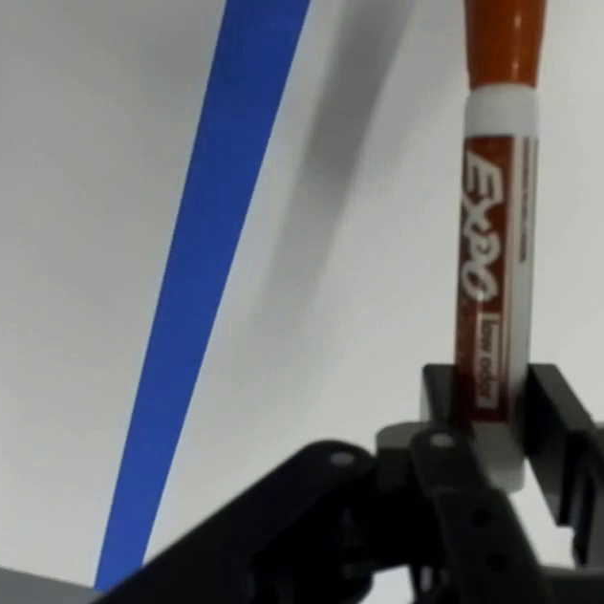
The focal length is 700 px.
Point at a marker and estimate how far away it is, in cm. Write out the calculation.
Position in the image: (504, 172)
Edges: (461, 235), (532, 237)
Size in pixels = √((532 − 461)² + (237 − 235)²) = 71 px
Real size ≈ 1.5 cm
Depth = focal length × real size / size in pixels = 700 × 1.5 / 71 = 14.8 cm
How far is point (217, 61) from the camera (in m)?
0.227
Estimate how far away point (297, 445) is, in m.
0.336
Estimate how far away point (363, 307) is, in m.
0.284
